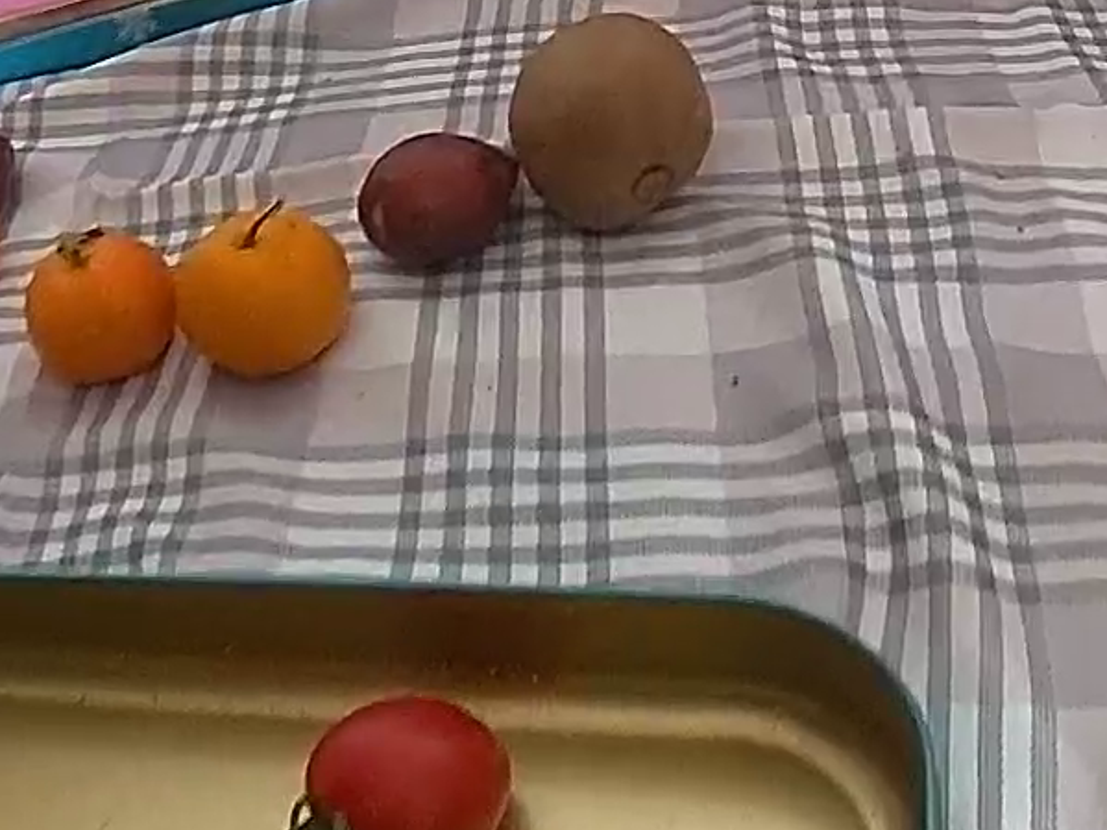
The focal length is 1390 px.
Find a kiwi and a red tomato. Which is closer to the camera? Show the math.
Kiwi: pixel (608, 108), depth ≈ 34.1 cm
Red tomato: pixel (414, 775), depth ≈ 24.3 cm
Depths: 24.3 < 34.1
Closer to the camera: red tomato
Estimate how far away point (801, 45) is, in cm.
41.1
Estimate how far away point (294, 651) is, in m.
0.277
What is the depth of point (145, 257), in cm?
35.4
